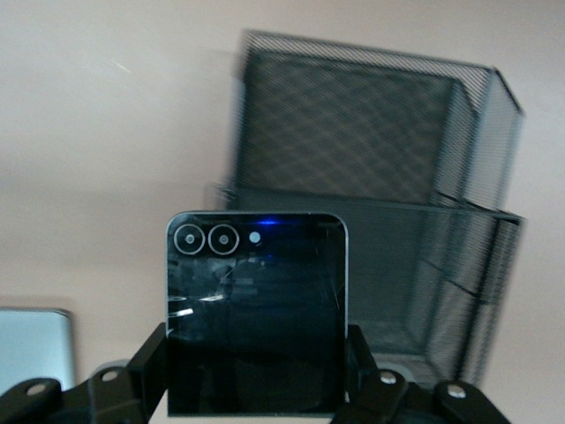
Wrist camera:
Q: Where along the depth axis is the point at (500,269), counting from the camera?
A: Around 0.305 metres.
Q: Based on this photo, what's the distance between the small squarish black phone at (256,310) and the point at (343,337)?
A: Approximately 0.037 metres.
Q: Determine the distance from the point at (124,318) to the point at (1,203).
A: My estimate is 0.196 metres.
